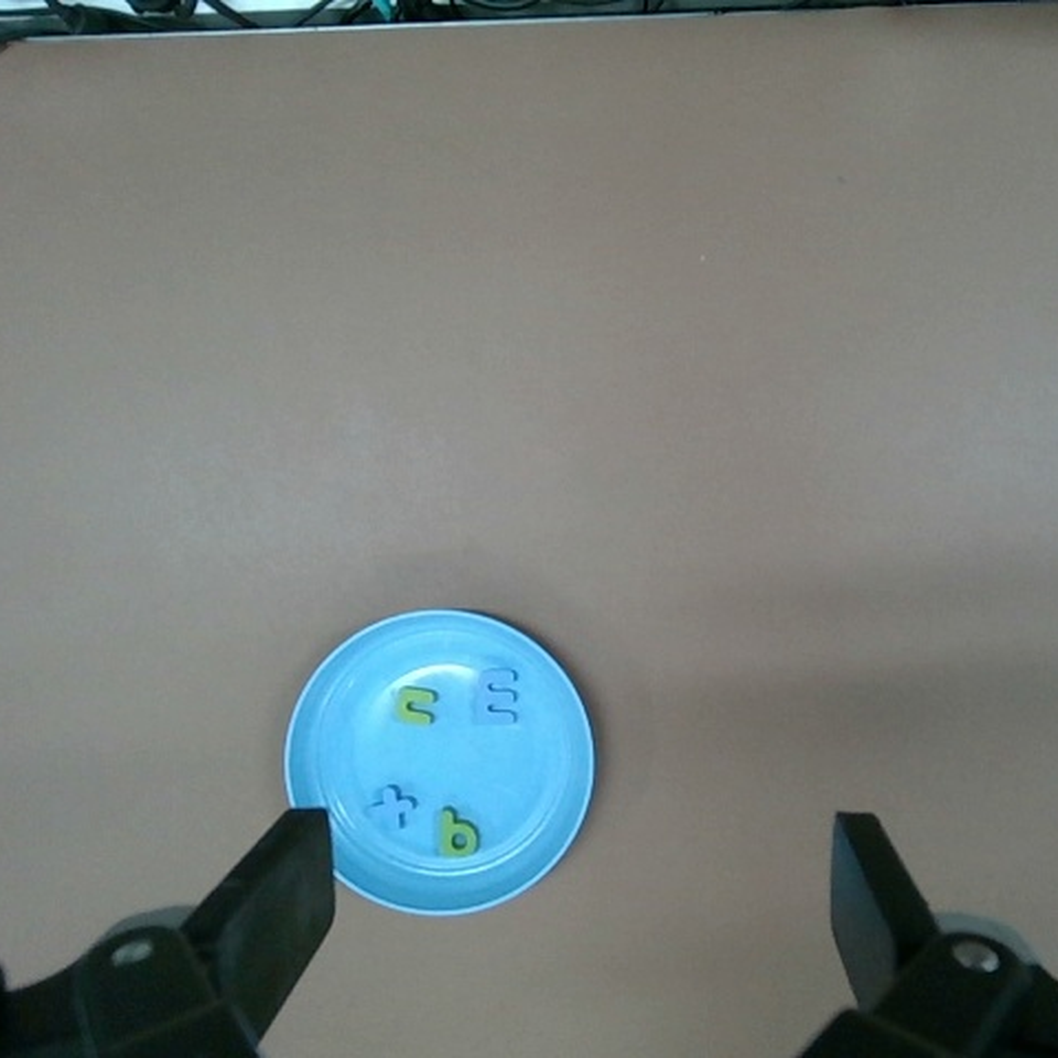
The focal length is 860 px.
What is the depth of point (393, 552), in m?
0.57
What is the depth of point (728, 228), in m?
0.58
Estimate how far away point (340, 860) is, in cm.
55.5
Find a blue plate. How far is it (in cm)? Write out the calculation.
Position in the image: (439, 737)
Opposite edges: (361, 633), (524, 888)
Size in pixels = √((524 - 361)² + (888 - 633)²) = 303 px
Physical size ≈ 19.7 cm
Depth = focal length · physical size / size in pixels = 860 · 19.7 / 303 = 55.9 cm
